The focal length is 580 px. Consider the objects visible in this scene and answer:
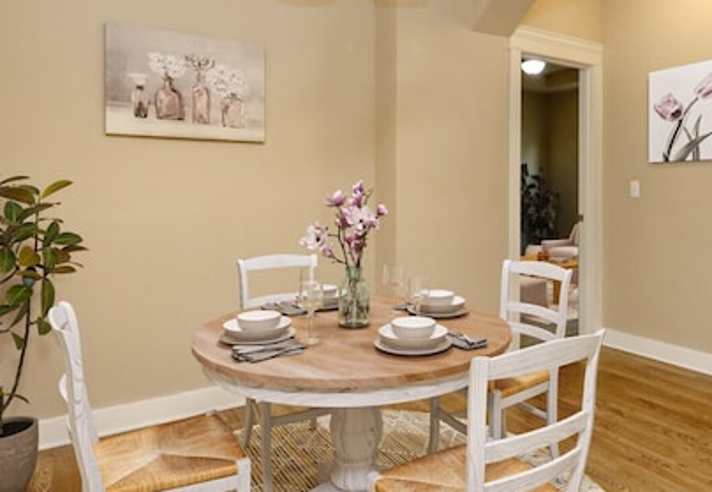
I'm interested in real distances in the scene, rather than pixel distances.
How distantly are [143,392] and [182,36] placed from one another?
6.01 ft

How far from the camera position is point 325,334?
1.96 m

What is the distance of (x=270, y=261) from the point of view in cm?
264

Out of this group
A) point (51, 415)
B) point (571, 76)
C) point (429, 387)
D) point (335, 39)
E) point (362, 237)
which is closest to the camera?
point (429, 387)

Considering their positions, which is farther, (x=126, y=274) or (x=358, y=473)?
(x=126, y=274)

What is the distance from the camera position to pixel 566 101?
8.76 metres

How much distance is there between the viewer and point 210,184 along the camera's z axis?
3.20 m

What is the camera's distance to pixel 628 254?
13.7 ft

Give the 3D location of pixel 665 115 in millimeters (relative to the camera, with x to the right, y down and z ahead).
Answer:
(2167, -913, 3813)

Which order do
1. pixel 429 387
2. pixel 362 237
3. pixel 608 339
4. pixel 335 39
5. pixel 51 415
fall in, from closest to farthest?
pixel 429 387 → pixel 362 237 → pixel 51 415 → pixel 335 39 → pixel 608 339

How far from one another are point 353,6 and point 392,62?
44 cm

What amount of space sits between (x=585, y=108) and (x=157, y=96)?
3082mm

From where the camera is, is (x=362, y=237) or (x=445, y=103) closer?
(x=362, y=237)

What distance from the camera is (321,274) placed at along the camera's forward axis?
3.60 metres

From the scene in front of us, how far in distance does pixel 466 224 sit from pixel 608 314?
154 cm

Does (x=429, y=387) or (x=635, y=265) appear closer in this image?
(x=429, y=387)

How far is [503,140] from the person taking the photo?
3.83 metres

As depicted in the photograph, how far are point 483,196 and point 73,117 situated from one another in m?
2.38

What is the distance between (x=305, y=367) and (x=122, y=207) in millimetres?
1806

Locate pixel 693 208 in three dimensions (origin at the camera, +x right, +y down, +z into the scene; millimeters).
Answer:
(2276, -249, 3677)

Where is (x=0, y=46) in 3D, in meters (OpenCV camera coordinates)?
(-1.57, -0.89, 2.72)

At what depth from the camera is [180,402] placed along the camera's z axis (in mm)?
3197

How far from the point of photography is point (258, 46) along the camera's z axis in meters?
3.25
